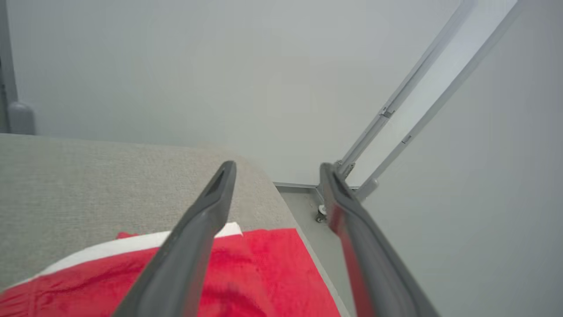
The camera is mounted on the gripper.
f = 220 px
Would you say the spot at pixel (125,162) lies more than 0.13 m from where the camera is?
Yep

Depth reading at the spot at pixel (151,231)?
About 0.216 m

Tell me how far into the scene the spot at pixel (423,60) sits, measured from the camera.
About 0.701 m

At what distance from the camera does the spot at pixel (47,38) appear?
About 0.360 m

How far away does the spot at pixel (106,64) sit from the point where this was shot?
About 0.422 m

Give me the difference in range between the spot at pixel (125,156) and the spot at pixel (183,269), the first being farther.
About 0.230 m

